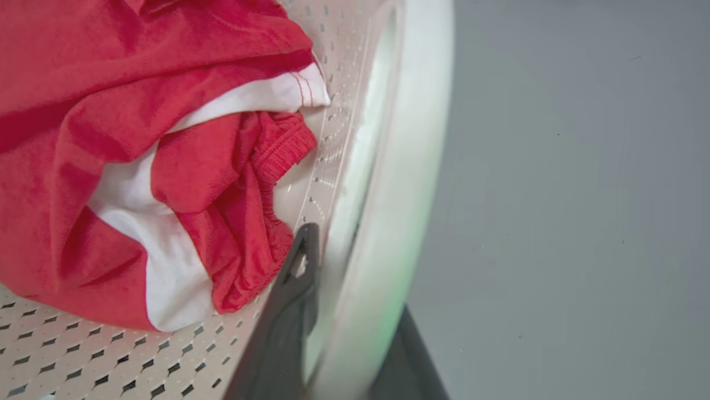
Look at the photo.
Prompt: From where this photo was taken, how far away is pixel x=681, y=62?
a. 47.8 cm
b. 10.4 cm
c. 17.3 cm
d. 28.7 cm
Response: a. 47.8 cm

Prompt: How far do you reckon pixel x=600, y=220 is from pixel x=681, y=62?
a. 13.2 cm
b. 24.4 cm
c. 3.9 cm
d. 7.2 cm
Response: b. 24.4 cm

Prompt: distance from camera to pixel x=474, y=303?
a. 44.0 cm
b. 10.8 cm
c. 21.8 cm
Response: a. 44.0 cm

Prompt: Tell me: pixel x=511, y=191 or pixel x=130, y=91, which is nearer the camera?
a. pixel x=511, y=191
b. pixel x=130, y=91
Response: b. pixel x=130, y=91

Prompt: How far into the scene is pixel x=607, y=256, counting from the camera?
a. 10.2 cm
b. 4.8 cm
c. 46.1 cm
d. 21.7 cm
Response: c. 46.1 cm

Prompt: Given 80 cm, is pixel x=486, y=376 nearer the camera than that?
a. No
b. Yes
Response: b. Yes

